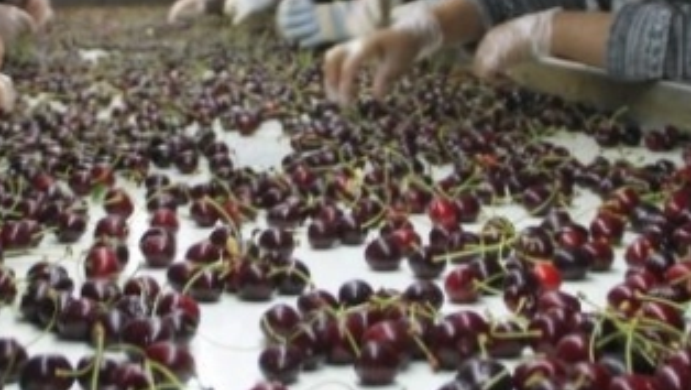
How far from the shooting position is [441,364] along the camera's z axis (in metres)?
1.03

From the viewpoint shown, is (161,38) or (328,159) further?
(161,38)

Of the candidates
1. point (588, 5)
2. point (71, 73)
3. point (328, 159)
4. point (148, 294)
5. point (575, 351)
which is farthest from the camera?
point (71, 73)

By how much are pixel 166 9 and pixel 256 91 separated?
19.9 feet

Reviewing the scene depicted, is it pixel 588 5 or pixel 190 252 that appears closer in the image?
pixel 190 252

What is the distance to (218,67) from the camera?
4.04 meters

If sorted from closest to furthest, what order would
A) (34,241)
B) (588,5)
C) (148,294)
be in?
(148,294)
(34,241)
(588,5)

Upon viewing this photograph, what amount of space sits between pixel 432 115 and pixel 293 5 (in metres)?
2.21

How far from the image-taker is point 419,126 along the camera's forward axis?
2.42 meters

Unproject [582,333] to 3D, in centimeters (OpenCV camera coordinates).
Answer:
(21, 13, 105)

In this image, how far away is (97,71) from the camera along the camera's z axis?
13.2 ft

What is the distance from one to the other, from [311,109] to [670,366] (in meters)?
1.94

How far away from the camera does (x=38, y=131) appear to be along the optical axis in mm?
2453

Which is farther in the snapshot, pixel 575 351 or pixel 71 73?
pixel 71 73

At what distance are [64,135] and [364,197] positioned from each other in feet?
3.06

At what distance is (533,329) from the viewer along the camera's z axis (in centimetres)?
106

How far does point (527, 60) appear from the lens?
2.96 metres

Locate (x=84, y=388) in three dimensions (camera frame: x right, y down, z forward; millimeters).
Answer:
(-223, 166, 956)

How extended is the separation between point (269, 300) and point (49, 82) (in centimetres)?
257

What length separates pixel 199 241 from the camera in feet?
4.76

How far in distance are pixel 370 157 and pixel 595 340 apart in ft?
3.44

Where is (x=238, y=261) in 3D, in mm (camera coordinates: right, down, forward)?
(-122, 75, 1277)

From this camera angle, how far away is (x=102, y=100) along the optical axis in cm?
311
